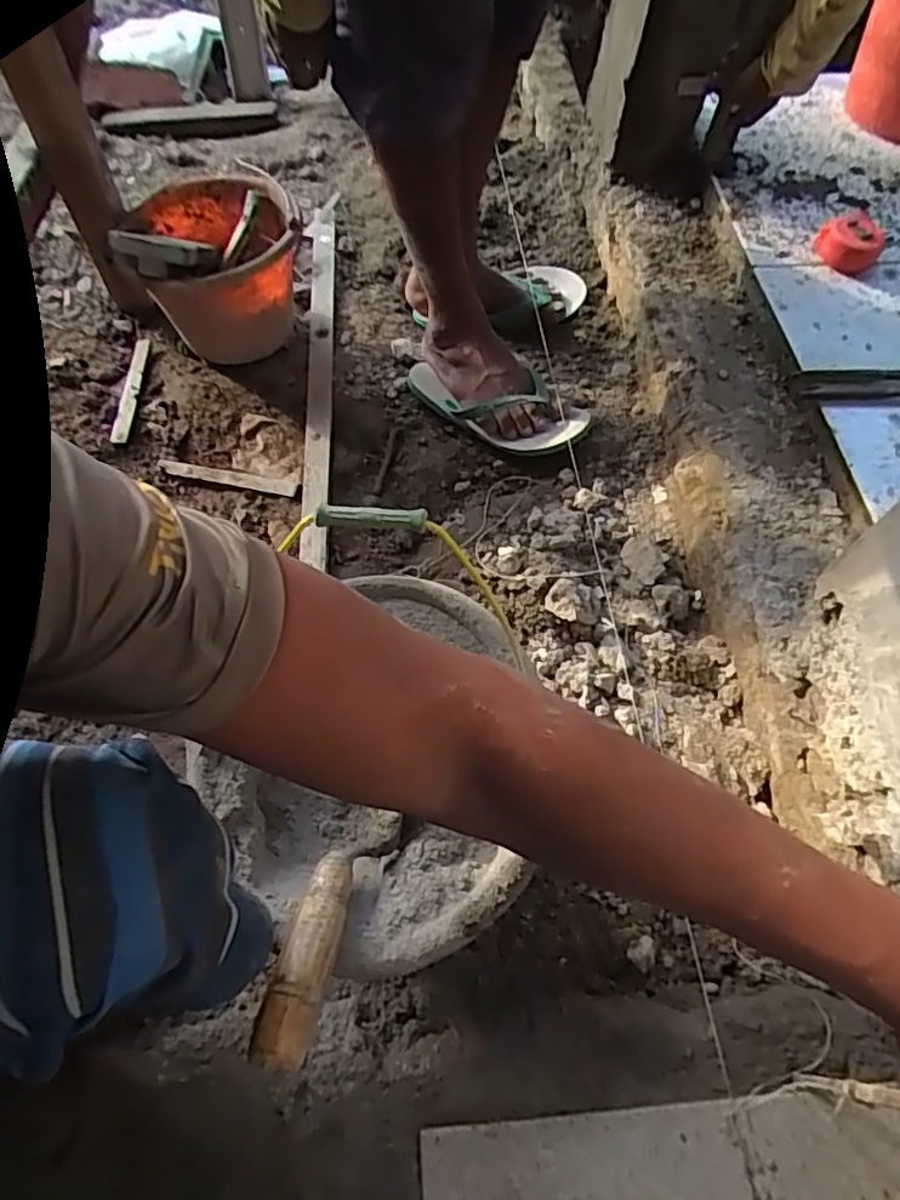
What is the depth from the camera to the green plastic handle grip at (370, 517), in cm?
45.6
